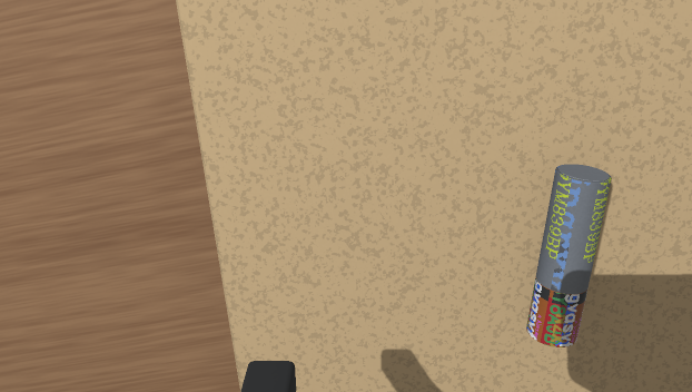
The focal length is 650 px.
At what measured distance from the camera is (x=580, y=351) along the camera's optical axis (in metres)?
0.198

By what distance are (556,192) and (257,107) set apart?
83mm

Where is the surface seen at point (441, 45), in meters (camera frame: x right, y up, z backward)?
(0.025, 0.039, -0.166)

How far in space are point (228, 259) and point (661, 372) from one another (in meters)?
0.137

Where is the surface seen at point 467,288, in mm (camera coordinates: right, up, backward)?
(36, -27, -192)

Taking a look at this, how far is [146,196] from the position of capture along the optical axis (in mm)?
235

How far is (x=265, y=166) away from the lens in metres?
0.181

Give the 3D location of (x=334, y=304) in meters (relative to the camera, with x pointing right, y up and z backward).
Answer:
(-0.004, -0.033, -0.196)

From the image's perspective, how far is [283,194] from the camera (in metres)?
0.184

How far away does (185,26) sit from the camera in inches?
6.59

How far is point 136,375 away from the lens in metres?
0.264

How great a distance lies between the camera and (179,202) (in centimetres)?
23.5

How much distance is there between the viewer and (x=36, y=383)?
267 millimetres

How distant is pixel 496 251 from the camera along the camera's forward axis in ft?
0.614
